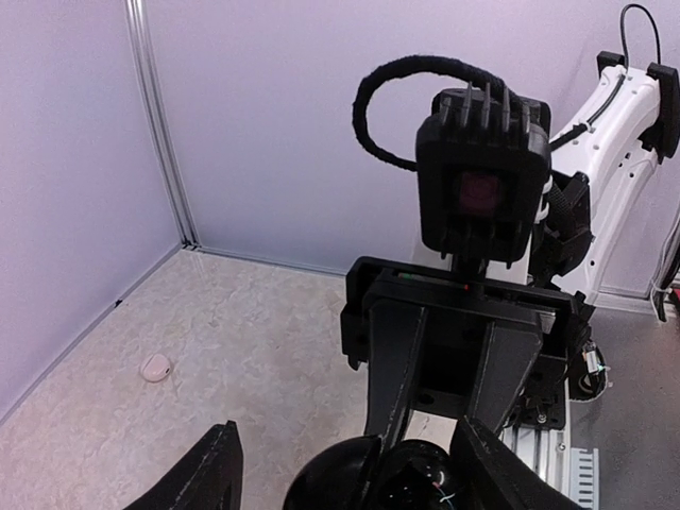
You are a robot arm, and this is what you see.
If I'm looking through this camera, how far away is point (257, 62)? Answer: The camera is 58.9 centimetres from point (257, 62).
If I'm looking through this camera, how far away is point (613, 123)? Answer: The camera is 23.3 centimetres from point (613, 123).
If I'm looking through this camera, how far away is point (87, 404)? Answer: The camera is 45.6 centimetres from point (87, 404).
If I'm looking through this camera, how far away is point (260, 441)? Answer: The camera is 41.6 centimetres from point (260, 441).
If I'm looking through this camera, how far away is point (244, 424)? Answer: The camera is 43.8 centimetres from point (244, 424).
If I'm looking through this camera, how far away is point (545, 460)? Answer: The camera is 34.8 centimetres from point (545, 460).
